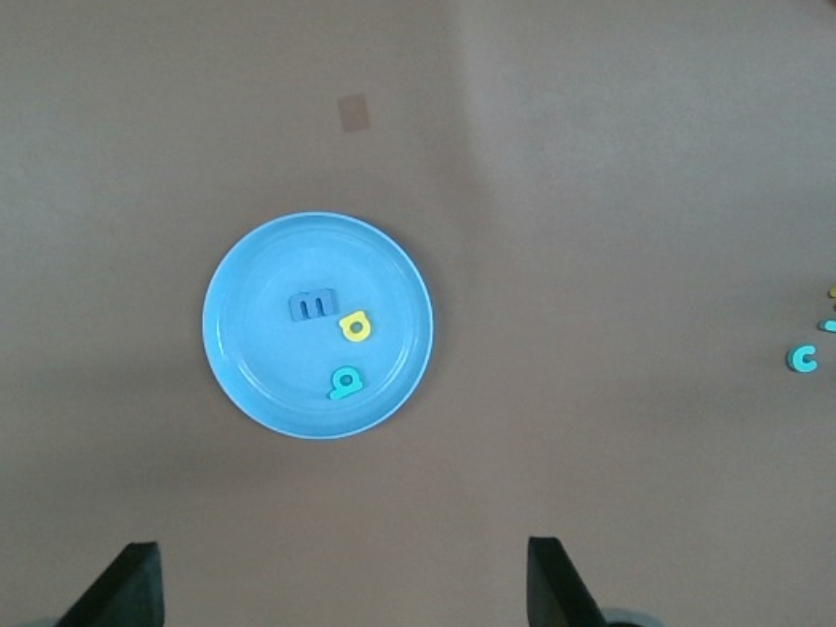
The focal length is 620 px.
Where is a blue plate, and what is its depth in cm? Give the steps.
Location: (254, 359)
Edges: (236, 244), (399, 407)
Apparent size = √((399 − 236)² + (407 − 244)²) = 231 px
Physical size ≈ 20.0 cm
Depth = focal length × physical size / apparent size = 620 × 20.0 / 231 = 53.7 cm
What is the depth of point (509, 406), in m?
0.57
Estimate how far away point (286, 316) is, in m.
0.55
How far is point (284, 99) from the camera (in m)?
0.53
